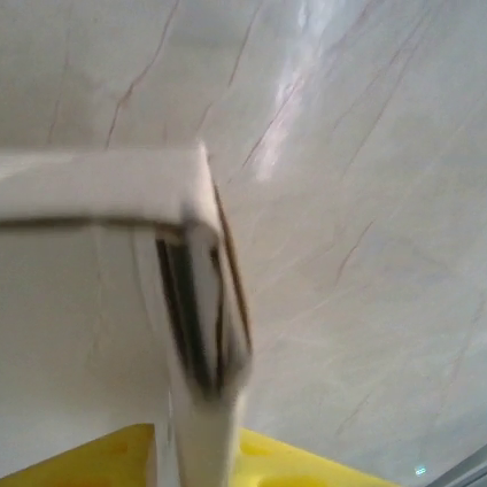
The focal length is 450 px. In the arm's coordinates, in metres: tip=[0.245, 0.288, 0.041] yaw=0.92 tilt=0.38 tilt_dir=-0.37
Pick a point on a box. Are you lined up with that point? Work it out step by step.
Box: pixel (200, 345)
Spot straight below the gripper: (171, 341)
Gap right in the image ≈ 0.004 m
Gap up in the image ≈ 0.019 m
Image right, in the arm's axes = (cos(yaw), sin(yaw)) = (cos(0.92), sin(0.92)) = (0.606, 0.796)
Image up, in the arm's axes = (-sin(yaw), cos(yaw)) = (-0.796, 0.606)
Move = gap right × image right + gap up × image up = 0.004 × (0.606, 0.796) + 0.019 × (-0.796, 0.606) = (-0.013, 0.015) m
New position = tip + move = (0.245, 0.288) + (-0.013, 0.015) = (0.232, 0.303) m
Length of the move = √((-0.013)² + 0.015²) = 0.01985 m
Lined up (within 0.02 m)? 0.01985 < 0.02, so yes
